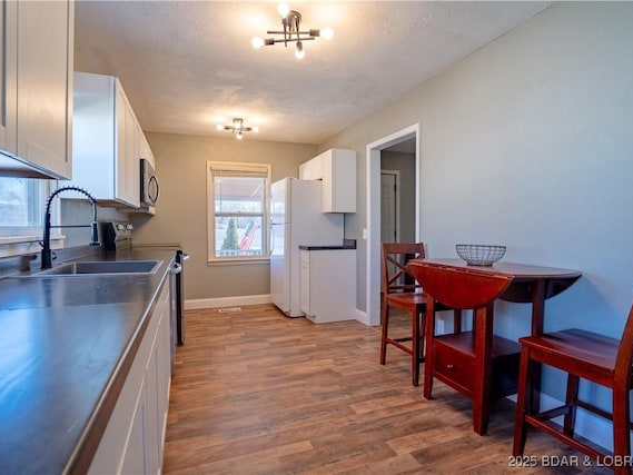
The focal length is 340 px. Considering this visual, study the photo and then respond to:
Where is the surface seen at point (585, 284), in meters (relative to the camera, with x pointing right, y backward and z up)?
(1.48, -1.90, -0.26)

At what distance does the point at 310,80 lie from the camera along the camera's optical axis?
306 cm

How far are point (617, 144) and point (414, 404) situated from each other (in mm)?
1853

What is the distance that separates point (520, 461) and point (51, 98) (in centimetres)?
258

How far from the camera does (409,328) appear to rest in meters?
3.89

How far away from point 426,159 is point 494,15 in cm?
117

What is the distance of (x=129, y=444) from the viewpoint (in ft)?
2.42

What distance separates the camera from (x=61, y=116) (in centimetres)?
134

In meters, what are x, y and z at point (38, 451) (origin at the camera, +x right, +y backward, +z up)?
(-0.29, -0.36, -0.23)

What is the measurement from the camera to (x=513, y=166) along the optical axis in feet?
7.52

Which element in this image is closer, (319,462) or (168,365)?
(319,462)

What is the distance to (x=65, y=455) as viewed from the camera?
1.16 feet

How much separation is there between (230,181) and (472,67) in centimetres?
343

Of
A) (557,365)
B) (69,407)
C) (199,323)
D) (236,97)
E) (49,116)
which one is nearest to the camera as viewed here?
(69,407)

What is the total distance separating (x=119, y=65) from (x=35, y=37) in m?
1.89

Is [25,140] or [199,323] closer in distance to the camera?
[25,140]

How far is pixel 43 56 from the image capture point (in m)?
1.17

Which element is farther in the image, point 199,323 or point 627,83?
point 199,323

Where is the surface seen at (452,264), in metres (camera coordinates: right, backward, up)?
(0.86, -2.19, -0.17)

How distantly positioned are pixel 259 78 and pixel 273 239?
2324 mm

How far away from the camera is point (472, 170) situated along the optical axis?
2608mm

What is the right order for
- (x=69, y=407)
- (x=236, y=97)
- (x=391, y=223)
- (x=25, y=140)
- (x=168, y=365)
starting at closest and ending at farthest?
(x=69, y=407) < (x=25, y=140) < (x=168, y=365) < (x=236, y=97) < (x=391, y=223)

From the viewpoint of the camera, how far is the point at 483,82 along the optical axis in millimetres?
2524
